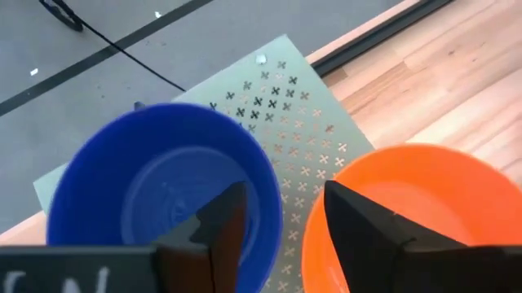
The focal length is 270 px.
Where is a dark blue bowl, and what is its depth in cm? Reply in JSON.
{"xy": [158, 191], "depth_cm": 18.7}
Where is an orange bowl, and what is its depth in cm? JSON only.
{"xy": [424, 195], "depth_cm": 16.9}
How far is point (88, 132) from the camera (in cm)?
137.5
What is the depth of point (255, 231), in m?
0.17
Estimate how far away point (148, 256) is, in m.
0.03
